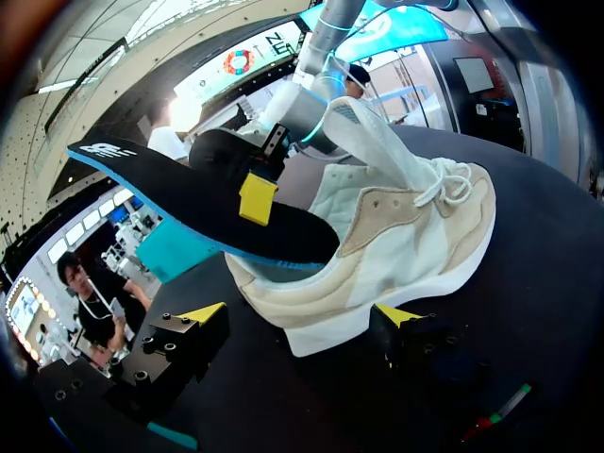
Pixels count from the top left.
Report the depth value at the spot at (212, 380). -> Roughly 0.174 metres
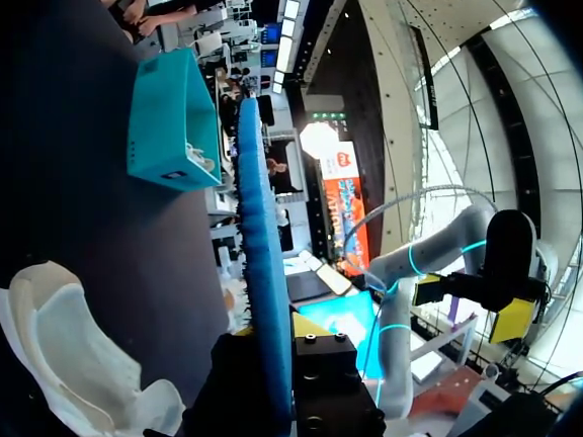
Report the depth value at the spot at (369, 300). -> Roughly 1.678 metres
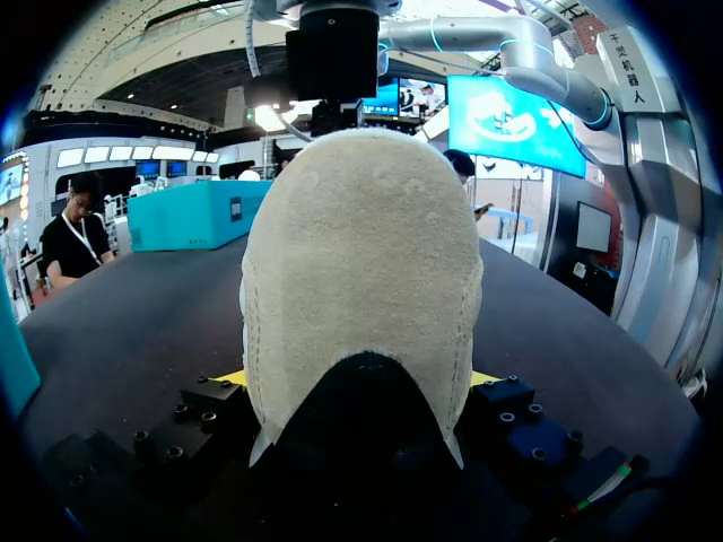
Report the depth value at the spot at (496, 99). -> Roughly 1.090 metres
